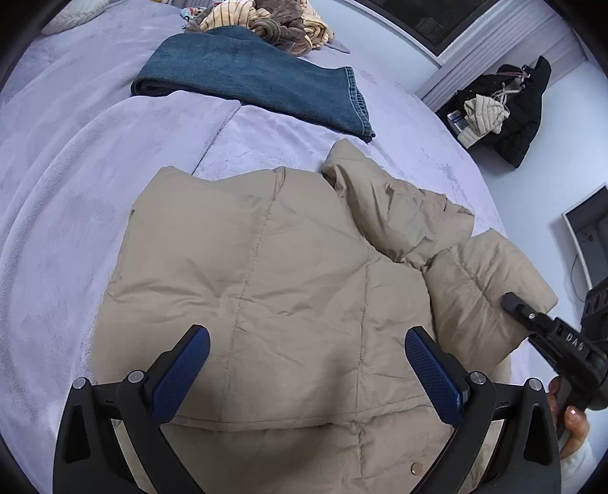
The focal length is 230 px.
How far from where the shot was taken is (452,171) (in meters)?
0.611

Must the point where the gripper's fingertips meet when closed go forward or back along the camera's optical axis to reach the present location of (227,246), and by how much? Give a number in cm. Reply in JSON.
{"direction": "forward", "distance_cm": 2.2}

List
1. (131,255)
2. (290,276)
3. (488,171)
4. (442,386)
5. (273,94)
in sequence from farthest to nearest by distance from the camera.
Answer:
1. (488,171)
2. (273,94)
3. (290,276)
4. (131,255)
5. (442,386)

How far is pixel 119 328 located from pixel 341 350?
150 millimetres

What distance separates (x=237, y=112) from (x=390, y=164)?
11.08 inches

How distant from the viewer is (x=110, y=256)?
5.39 inches

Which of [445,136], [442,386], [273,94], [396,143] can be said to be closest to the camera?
[442,386]

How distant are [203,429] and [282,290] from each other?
109 millimetres

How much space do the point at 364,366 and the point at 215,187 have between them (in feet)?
0.579

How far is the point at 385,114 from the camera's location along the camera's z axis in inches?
20.82

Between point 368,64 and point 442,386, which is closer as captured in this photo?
point 442,386

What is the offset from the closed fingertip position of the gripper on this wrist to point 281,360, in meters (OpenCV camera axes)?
(-0.016, 0.033, 0.016)

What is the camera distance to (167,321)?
0.397 ft

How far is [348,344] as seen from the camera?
0.540 ft

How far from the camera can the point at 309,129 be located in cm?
32.1

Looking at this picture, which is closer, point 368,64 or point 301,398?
point 301,398

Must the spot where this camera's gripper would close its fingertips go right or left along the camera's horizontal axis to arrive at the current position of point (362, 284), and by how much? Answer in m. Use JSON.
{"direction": "right", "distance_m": 0.048}

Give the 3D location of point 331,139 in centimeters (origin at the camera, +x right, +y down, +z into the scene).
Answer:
(4.1, -18.9, 33.3)

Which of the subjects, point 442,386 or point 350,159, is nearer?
point 442,386

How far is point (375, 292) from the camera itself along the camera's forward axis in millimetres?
197

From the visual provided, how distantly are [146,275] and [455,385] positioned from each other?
16.8 centimetres

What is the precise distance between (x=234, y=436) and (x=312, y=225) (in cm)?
16.8

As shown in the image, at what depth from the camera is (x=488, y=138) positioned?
1064 millimetres

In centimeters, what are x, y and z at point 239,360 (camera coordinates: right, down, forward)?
(-4.2, 6.4, 13.6)

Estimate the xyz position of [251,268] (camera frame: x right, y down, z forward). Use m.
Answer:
(-0.037, 0.006, 0.156)

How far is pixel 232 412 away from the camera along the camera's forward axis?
0.379ft

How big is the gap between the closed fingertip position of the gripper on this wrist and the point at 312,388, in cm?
5.2
